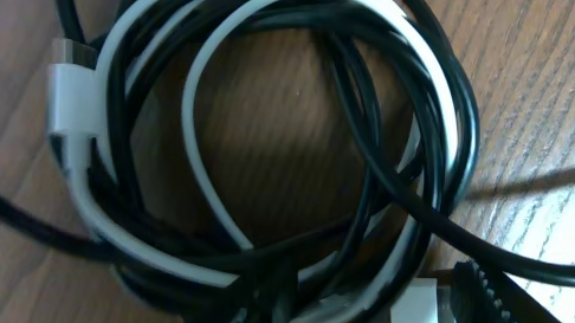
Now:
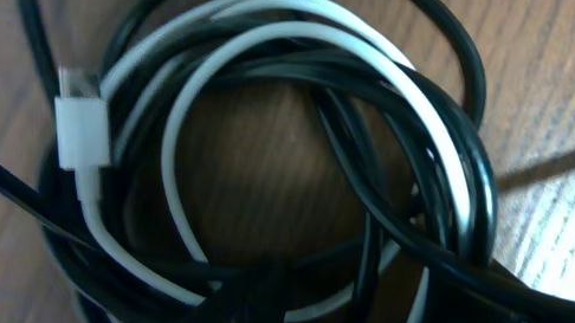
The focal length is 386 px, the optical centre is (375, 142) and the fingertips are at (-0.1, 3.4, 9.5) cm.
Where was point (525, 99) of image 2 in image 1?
[505, 65]
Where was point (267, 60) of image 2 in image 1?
[285, 10]
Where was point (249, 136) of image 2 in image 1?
[257, 92]
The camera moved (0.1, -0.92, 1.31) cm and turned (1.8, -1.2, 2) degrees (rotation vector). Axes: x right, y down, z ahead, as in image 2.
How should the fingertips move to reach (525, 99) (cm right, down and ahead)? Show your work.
In image 1: (505, 65)
Lens distortion: small
With the camera's turn undone = (505, 65) rotated by (-1.8, 1.2, -2) degrees = (511, 72)
Parallax in y = 72 − 99 = -27 px
Pixels from centre = 72 − 142 = -70 px
Depth = (focal length × move down − pixels from centre × move ahead) ÷ parallax = (386 × (-0.92) − (-70) × 1.31) ÷ (-27) = (-355.12 − (-91.7)) ÷ (-27) = -263.42 ÷ (-27) = 9.8 cm
Right of the camera = (x − centre x) × depth ÷ focal length = (525 − 375) × 9.8 ÷ 386 = 3.8 cm
Down from the camera = (y − centre y) × depth ÷ focal length = (99 − 142) × 9.8 ÷ 386 = -1.1 cm
From the fingertips = (right, down, depth) − fingertips = (3.8, -1.1, 9.8) − (-0.1, 3.4, 9.5) = (3.9, -4.5, 0.3) cm
Between the fingers? no
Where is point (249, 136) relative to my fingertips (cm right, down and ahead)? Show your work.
In image 1: (257, 92)
Lens distortion: small
With the camera's turn undone = (257, 92) rotated by (-1.8, 1.2, -2) degrees = (265, 109)
Parallax in y = 109 − 136 = -27 px
Pixels from centre = 109 − 142 = -33 px
Depth = (focal length × move down − pixels from centre × move ahead) ÷ parallax = (386 × (-0.92) − (-33) × 1.31) ÷ (-27) = (-355.12 − (-43.23)) ÷ (-27) = -311.89 ÷ (-27) = 11.6 cm
Right of the camera = (x − centre x) × depth ÷ focal length = (249 − 375) × 11.6 ÷ 386 = -3.8 cm
Down from the camera = (y − centre y) × depth ÷ focal length = (136 − 142) × 11.6 ÷ 386 = -0.2 cm
From the fingertips = (right, down, depth) − fingertips = (-3.8, -0.2, 11.6) − (-0.1, 3.4, 9.5) = (-3.7, -3.6, 2.1) cm
Between the fingers? no
